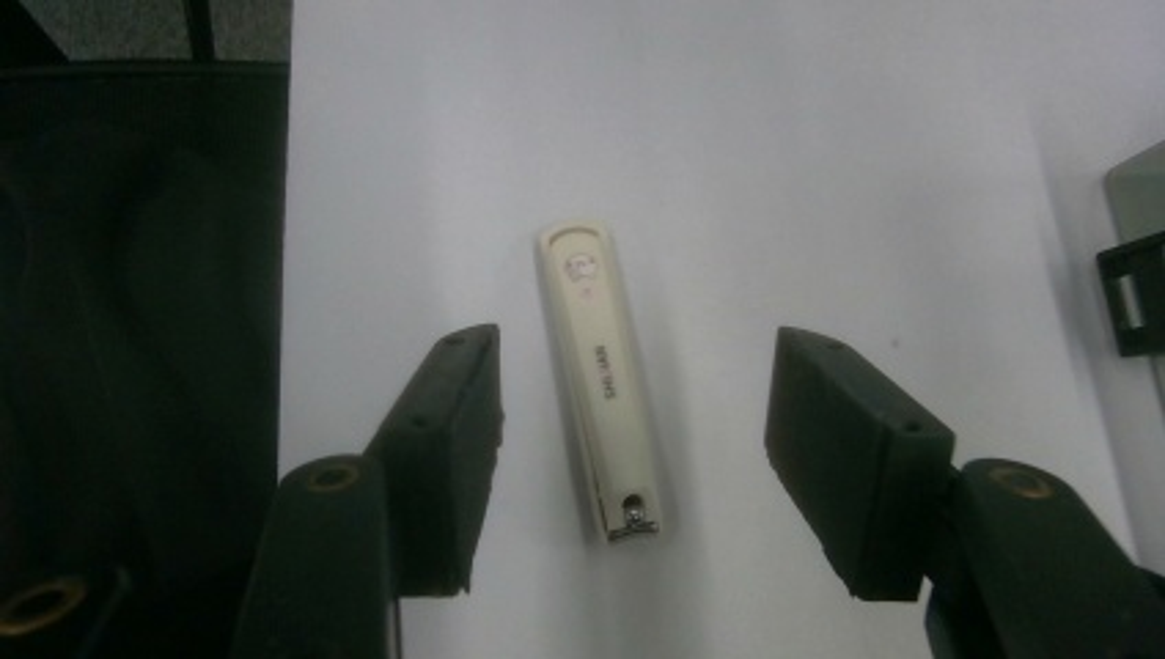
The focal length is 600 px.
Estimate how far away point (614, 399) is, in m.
0.128
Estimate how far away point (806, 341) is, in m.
0.092
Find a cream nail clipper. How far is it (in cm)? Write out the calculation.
Position in the image: (597, 377)
Opposite edges: (570, 226), (633, 532)
Span in pixels = √((633 - 570)² + (532 - 226)²) = 312 px
True span ≈ 7.0 cm
Distance = focal length × true span / span in pixels = 600 × 7.0 / 312 = 13.5 cm
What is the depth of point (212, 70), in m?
0.283
